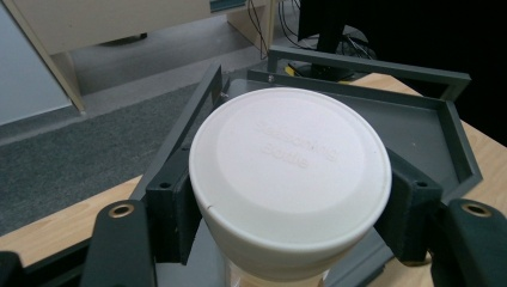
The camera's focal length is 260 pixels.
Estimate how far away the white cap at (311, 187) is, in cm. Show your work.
True size: about 4.9 cm
Edges: (193, 187), (390, 187)
Size in the image = 390 - 193 = 197 px
Depth = focal length * true size / size in the image = 260 * 4.9 / 197 = 6.5 cm
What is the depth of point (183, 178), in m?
0.073
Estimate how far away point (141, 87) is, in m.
1.726
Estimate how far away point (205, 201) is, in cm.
6.1
